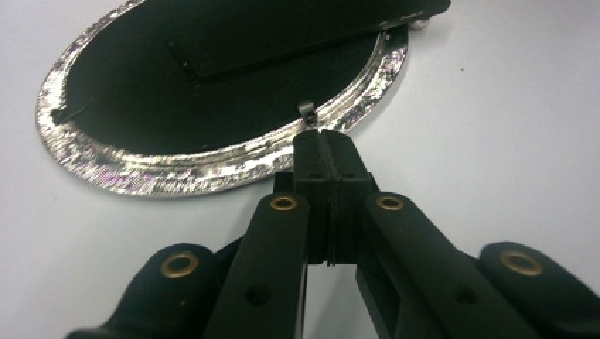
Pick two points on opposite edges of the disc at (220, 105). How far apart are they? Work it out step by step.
Physical size ≈ 14.1 cm
Edge pixels: (43, 87), (358, 120)
Size in the image = √((358 - 43)² + (120 - 87)²) = 317 px
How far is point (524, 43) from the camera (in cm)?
16.5
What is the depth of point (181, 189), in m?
0.114
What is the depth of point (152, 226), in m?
0.111
